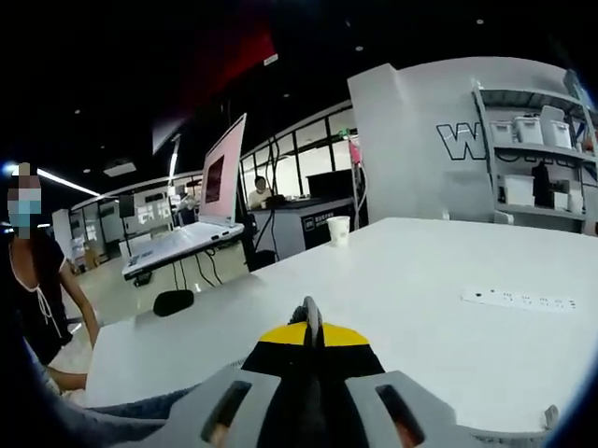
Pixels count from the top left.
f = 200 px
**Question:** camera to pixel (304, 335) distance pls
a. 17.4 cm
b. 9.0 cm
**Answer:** b.

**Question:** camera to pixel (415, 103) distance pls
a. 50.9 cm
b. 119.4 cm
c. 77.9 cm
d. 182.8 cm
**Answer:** d.

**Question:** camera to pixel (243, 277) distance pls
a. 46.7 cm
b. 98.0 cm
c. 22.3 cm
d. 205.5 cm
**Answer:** a.

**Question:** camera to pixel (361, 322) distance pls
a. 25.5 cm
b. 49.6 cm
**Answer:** a.

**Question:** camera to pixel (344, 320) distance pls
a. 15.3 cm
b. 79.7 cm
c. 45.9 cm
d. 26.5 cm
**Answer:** d.

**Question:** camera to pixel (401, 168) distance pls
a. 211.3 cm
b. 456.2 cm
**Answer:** a.

